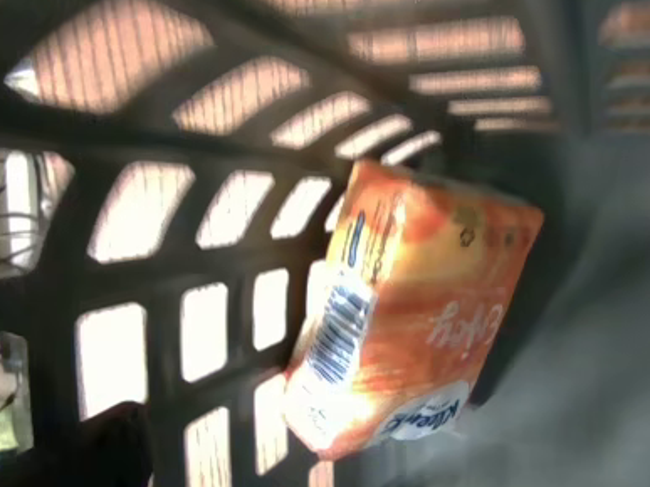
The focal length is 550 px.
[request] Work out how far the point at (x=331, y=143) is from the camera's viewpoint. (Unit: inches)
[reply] 4.8 in
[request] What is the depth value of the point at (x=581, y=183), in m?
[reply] 0.145 m
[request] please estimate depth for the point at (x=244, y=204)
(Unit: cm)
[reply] 12.2 cm
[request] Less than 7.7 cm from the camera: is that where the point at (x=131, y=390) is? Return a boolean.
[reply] false
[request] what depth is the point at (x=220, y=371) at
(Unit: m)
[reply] 0.136 m
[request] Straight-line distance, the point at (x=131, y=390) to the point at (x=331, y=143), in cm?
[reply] 6.5 cm
